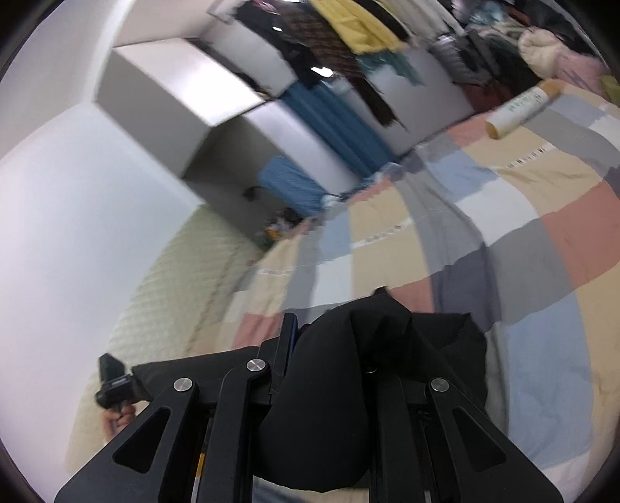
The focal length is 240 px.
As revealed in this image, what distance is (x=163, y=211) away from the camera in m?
1.23

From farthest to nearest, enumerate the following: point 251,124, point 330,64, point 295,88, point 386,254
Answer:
point 295,88, point 251,124, point 330,64, point 386,254

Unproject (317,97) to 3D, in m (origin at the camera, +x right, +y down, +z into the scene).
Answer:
(0.086, -1.398, 1.734)

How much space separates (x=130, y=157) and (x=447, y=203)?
171.3 cm

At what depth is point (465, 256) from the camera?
1.350 feet

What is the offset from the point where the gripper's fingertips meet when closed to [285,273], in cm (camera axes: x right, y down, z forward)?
(-9.4, 3.0, 88.3)

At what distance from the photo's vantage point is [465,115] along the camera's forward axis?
155.1 cm

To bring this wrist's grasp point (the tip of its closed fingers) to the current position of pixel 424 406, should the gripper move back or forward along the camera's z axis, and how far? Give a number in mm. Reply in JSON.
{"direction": "back", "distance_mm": 69}

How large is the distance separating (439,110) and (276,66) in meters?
1.49

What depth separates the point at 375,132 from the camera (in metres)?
1.91

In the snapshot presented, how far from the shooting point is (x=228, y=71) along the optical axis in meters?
1.33

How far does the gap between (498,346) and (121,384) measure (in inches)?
26.12

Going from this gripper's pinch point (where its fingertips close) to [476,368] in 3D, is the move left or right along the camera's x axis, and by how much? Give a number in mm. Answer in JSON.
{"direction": "right", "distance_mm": 236}

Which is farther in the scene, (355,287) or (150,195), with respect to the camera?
(150,195)

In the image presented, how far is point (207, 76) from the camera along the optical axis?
1.15m

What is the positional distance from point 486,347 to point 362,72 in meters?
1.25

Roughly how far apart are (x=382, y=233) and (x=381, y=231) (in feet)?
0.05

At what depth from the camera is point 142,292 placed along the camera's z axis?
91.7cm

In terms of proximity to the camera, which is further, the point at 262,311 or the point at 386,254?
the point at 262,311

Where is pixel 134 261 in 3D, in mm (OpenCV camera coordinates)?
(-899, 19, 1002)

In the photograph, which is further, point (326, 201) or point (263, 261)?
point (326, 201)

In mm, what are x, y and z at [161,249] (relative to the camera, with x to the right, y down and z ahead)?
(-810, -47, 1139)

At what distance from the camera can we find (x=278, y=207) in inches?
68.44

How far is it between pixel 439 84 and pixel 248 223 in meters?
2.03

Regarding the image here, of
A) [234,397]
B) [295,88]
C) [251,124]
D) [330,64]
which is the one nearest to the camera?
[234,397]

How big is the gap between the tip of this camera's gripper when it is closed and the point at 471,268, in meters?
0.41

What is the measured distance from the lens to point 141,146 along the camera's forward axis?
1.14m
